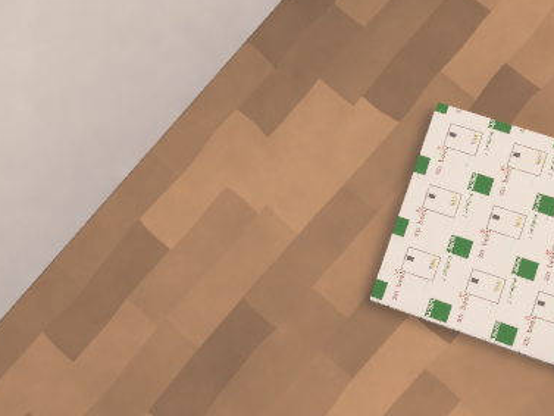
[request] Range to the point at 547,257? Report lengths in mm. Reply in plain English.
[reply] 889mm from the camera.
[request] From where this photo was taken, how far away is the point at 534,144? Report lengths in mm. Reply in plain English.
[reply] About 904mm from the camera.
[request] Camera distance of the point at 194,362? Report lengths in mm. Reply in plain English.
[reply] 940mm.
